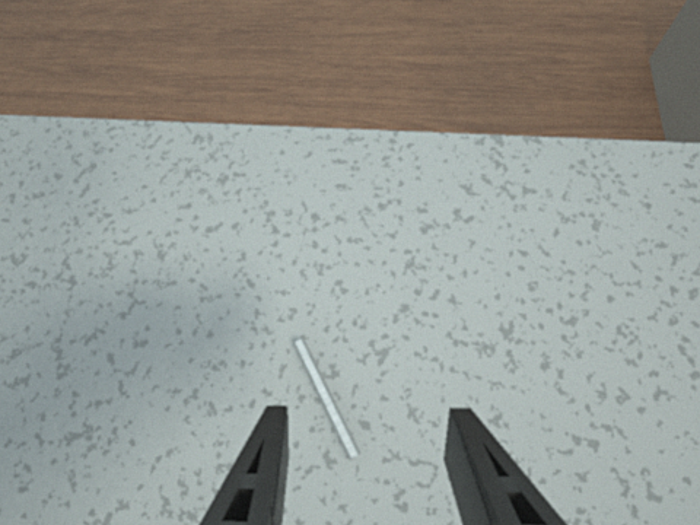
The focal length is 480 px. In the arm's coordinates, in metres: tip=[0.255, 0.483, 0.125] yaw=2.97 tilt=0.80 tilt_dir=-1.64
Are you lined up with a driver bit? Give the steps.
Driver bit: pixel (327, 400)
Where the gripper would land, going straight down: (375, 456)
Offset right in the image ≈ -0.026 m
Offset up in the image ≈ 0.028 m
Image right, in the arm's axes = (cos(yaw), sin(yaw)) = (cos(2.97), sin(2.97)) = (-0.985, 0.171)
Image up, in the arm's axes = (-sin(yaw), cos(yaw)) = (-0.171, -0.985)
Move = offset right × image right + offset up × image up = -0.026 × (-0.985, 0.171) + 0.028 × (-0.171, -0.985) = (0.021, -0.032) m
Goal = tip + move = (0.255, 0.483) + (0.021, -0.032) = (0.276, 0.451) m
Distance to move = √(0.021² + (-0.032)²) = 0.038 m
Lined up (within 0.02 m)? 0.038 ≥ 0.02, so no
